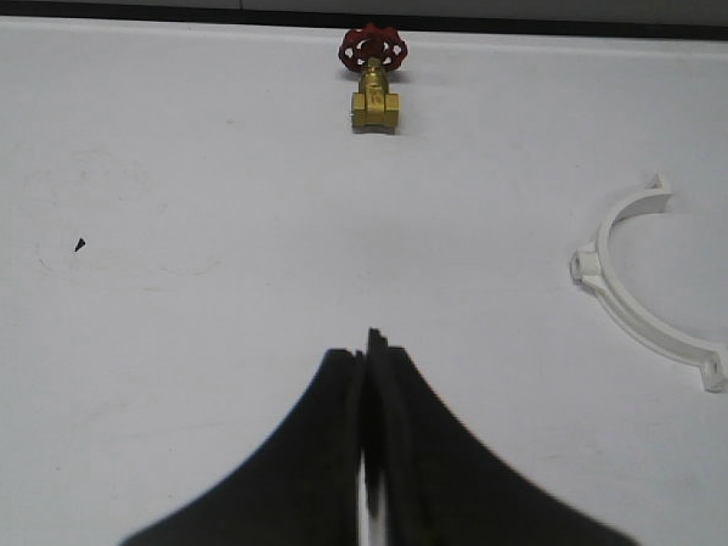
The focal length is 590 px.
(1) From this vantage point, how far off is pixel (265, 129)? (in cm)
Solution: 43.8 cm.
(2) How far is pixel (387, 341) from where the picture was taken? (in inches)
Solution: 13.8 in.
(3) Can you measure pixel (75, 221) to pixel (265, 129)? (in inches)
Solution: 5.7 in.
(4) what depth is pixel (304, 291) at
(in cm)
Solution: 36.5 cm.
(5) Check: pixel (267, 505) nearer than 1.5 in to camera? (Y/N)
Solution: N.
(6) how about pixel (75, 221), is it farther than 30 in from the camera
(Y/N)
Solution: N.
